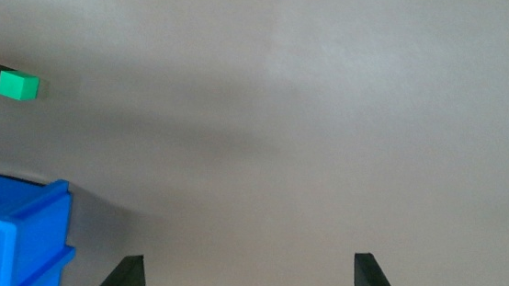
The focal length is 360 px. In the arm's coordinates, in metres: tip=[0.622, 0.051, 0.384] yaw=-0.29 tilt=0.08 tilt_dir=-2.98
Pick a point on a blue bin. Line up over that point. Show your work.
Blue bin: pixel (23, 216)
Going straight down, the gripper lands at: (283, 131)
Offset right in the picture: about -0.340 m
Offset up in the picture: about -0.094 m
Picture right, in the arm's axes = (cos(yaw), sin(yaw)) = (cos(-0.29), sin(-0.29)) = (0.958, -0.286)
Picture up, in the arm's axes = (-sin(yaw), cos(yaw)) = (0.286, 0.958)
Move = offset right * picture right + offset up * picture up = -0.340 * (0.958, -0.286) + (-0.094) * (0.286, 0.958) = (-0.353, 0.007) m
Goal = tip + move = (0.622, 0.051) + (-0.353, 0.007) = (0.269, 0.058) m
Length of the move = sqrt((-0.353)^2 + 0.007^2) = 0.353 m
Lined up to begin with (within 0.02 m)? 0.353 >= 0.02, so no
